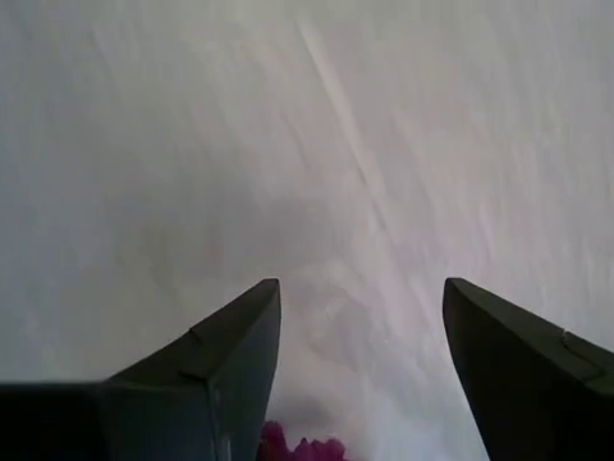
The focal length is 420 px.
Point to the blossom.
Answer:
(302, 450)

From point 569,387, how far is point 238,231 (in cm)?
14.9

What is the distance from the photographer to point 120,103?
0.571 feet

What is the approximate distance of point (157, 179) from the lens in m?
0.180

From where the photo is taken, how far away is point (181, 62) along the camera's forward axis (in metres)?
0.177

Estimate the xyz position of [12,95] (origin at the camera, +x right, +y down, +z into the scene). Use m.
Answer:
(-0.116, -0.053, 0.166)

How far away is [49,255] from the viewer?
0.575 ft

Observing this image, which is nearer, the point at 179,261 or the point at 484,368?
the point at 484,368

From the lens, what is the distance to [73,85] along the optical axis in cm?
17.0

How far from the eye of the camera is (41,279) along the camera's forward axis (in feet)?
0.576

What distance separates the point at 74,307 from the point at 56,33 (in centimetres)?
11.2

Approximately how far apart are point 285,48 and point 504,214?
14.0 cm

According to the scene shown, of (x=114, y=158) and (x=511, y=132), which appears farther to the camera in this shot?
(x=511, y=132)

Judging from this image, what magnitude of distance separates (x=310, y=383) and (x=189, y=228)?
95 millimetres

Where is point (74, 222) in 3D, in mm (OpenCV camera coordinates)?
(-97, -3, 176)

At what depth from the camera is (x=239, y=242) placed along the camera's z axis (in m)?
0.190

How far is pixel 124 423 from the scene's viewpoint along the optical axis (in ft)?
0.129

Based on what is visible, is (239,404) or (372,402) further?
(372,402)
